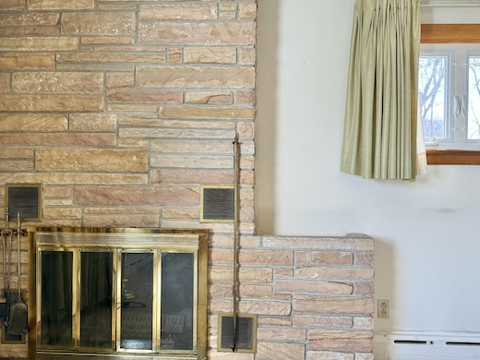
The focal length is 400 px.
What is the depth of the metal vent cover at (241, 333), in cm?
231.2
